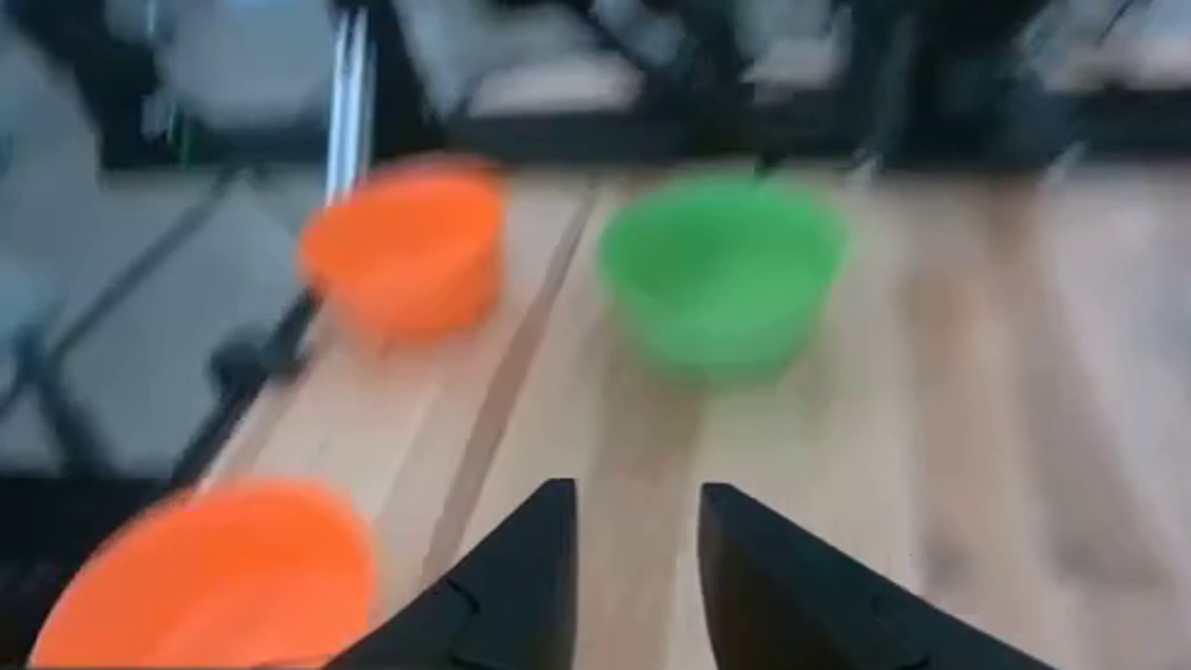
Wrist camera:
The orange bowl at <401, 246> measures 4.3in across.
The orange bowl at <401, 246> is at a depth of 18.6in.
